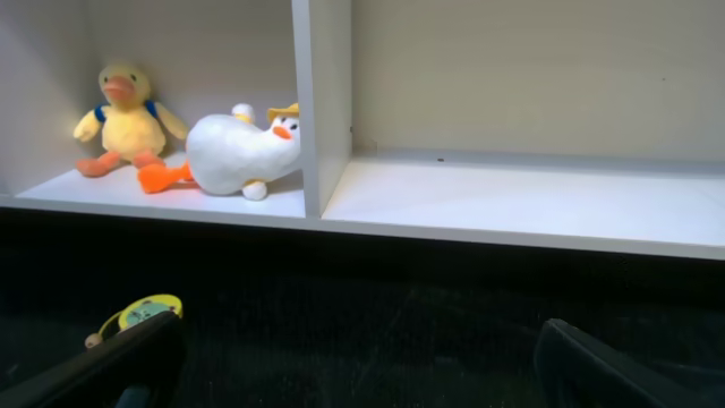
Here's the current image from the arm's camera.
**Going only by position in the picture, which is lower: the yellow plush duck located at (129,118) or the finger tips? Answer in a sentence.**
In the picture, the finger tips appear lower than the yellow plush duck located at (129,118).

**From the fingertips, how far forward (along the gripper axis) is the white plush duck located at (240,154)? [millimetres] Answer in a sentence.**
Moving straight along its axis, the tool tip reaches the level of the white plush duck located at (240,154) after 242 mm.

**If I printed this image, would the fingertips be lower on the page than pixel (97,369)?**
No.

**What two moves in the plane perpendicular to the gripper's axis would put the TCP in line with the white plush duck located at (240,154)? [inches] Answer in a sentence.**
The alignment correction needed for the white plush duck located at (240,154) in the gripper's frame is 4.4 in to the left and 1.7 in down.

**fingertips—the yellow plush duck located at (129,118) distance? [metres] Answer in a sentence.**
The gap between the jaw tips and the yellow plush duck located at (129,118) is about 0.431 m.

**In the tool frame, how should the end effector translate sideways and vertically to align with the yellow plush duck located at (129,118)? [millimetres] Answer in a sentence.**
Aligning the claw with the yellow plush duck located at (129,118) in the end effector's frame takes 268 mm to the left and 35 mm down.

